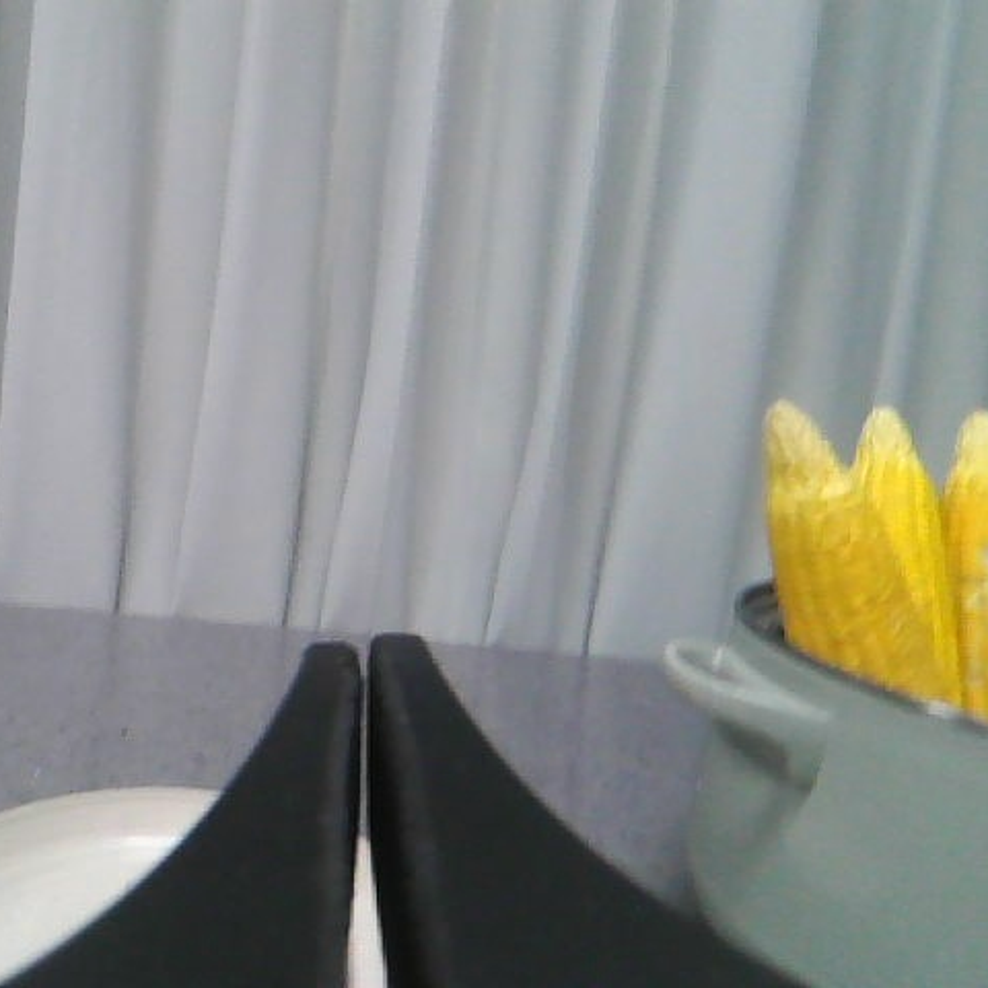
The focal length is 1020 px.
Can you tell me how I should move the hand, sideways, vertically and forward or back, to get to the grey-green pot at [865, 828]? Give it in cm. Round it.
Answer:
Approximately 16 centimeters right, 16 centimeters down and 16 centimeters forward.
